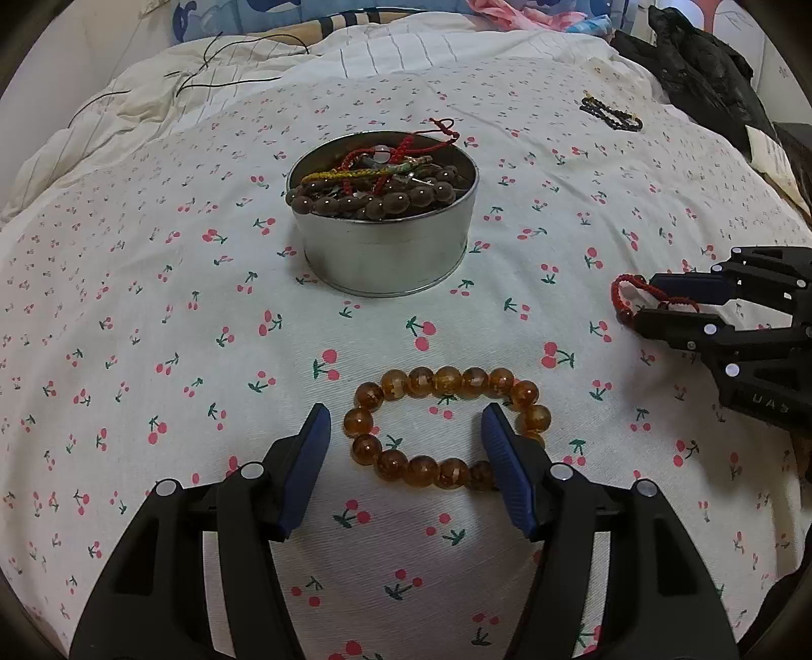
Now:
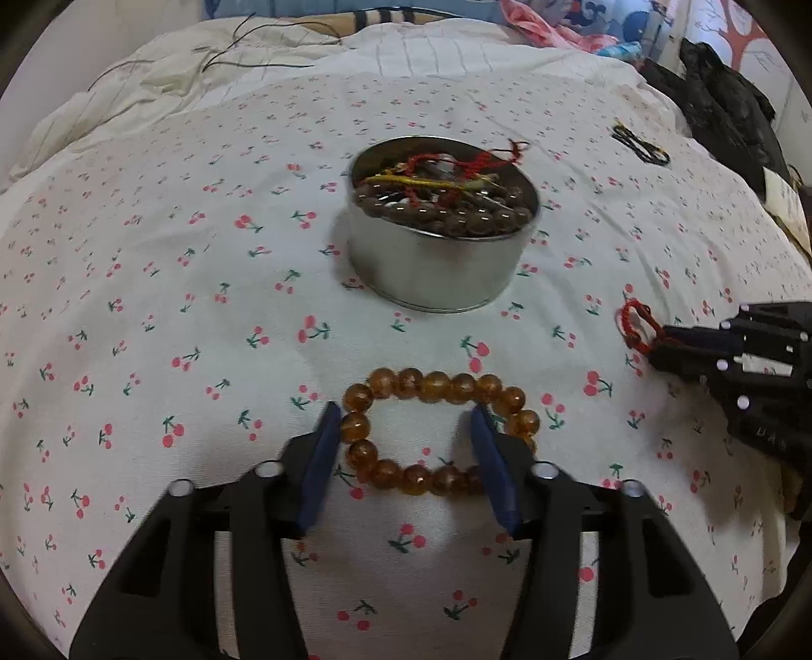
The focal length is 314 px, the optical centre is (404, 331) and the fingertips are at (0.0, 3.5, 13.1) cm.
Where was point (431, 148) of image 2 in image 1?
[372, 142]
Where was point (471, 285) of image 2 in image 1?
[416, 267]
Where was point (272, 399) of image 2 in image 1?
[237, 390]
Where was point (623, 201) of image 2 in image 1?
[590, 169]
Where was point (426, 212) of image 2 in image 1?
[351, 201]
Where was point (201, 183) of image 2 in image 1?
[175, 204]
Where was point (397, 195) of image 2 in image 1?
[336, 190]
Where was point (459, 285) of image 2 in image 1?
[402, 269]
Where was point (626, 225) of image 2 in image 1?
[588, 191]
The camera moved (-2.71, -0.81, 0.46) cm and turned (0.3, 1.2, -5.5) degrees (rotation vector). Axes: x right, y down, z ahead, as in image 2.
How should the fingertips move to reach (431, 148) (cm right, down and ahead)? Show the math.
Match in image 1: (372, 142)
Lens distortion: too large to triangulate
Estimated depth ≈ 16.5 cm
Right of the camera ≈ 1.7 cm
Down from the camera ≈ -11.0 cm
Offset = (right, down, depth) - fingertips = (1.7, -11.0, 16.5) - (0.0, 3.5, 13.1) = (1.7, -14.5, 3.4) cm
Is that point where the fingertips would close? no
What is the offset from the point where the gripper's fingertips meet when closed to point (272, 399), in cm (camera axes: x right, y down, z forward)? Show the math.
Match in image 1: (237, 390)
Lens distortion: too large to triangulate
Estimated depth ≈ 12.4 cm
Right of the camera ≈ -5.7 cm
Down from the camera ≈ 2.9 cm
Offset = (right, down, depth) - fingertips = (-5.7, 2.9, 12.4) - (0.0, 3.5, 13.1) = (-5.7, -0.6, -0.7) cm
Is that point where the fingertips would close? no
